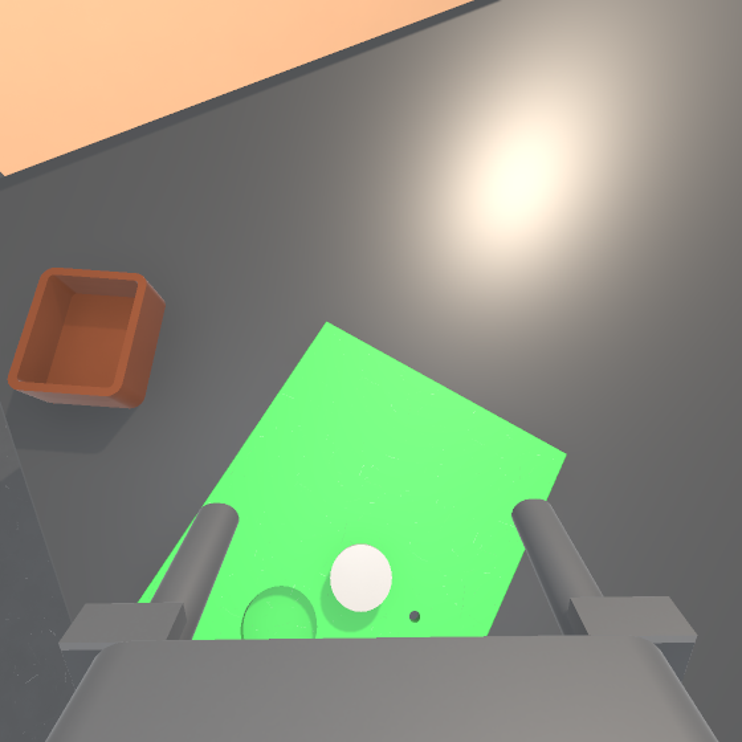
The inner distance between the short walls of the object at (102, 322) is 6.6 cm.
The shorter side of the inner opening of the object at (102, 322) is 5.3 cm.
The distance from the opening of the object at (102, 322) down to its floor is 2.4 cm.
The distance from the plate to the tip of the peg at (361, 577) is 1.1 cm.
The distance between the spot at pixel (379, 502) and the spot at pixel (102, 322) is 20.4 cm.
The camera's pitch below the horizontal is 72 deg.
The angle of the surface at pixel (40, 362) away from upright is 0 deg.
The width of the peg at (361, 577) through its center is 3.1 cm.
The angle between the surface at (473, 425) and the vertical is 90 deg.
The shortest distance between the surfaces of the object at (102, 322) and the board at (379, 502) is 6.9 cm.
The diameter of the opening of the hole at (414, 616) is 0.6 cm.
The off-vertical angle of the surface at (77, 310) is 90 deg.
